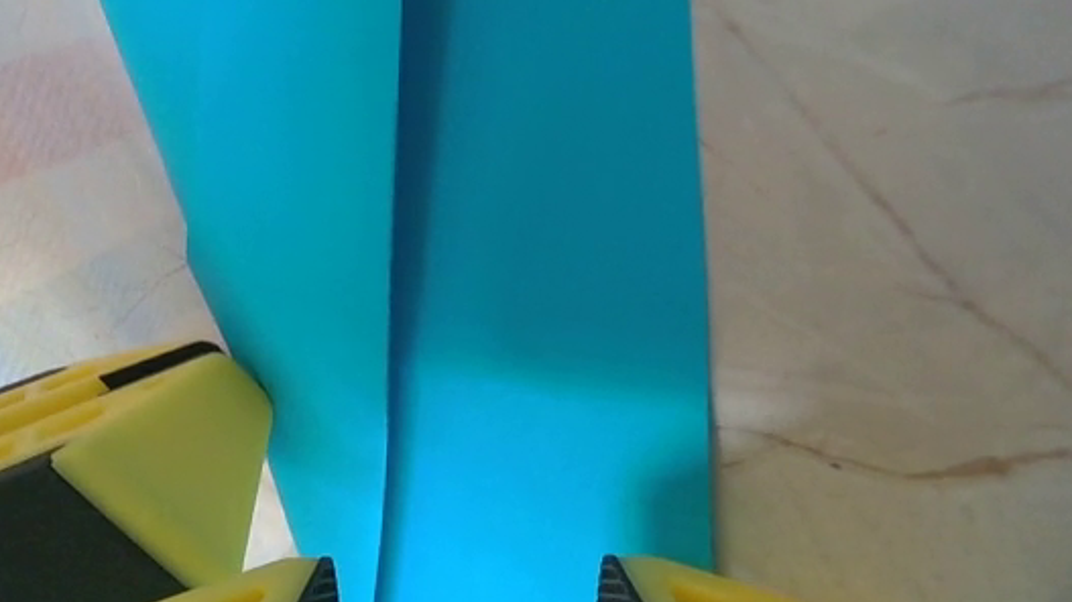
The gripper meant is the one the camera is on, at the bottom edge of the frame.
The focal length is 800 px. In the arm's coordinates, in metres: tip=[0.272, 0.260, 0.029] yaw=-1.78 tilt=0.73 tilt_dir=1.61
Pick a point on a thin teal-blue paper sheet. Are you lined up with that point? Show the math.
Thin teal-blue paper sheet: pixel (403, 23)
Spot straight below the gripper: (558, 502)
Offset right in the picture ≈ -0.023 m
Offset up in the picture ≈ 0.057 m
Picture right, in the arm's axes = (cos(yaw), sin(yaw)) = (cos(-1.78), sin(-1.78)) = (-0.208, -0.978)
Picture up, in the arm's axes = (-sin(yaw), cos(yaw)) = (0.978, -0.208)
Move = offset right · picture right + offset up · picture up = -0.023 · (-0.208, -0.978) + 0.057 · (0.978, -0.208) = (0.061, 0.011) m
New position = tip + move = (0.272, 0.260) + (0.061, 0.011) = (0.333, 0.271) m
Length of the move = √(0.061² + 0.011²) = 0.062 m
Lined up (within 0.02 m)? 0.062 ≥ 0.02, so no
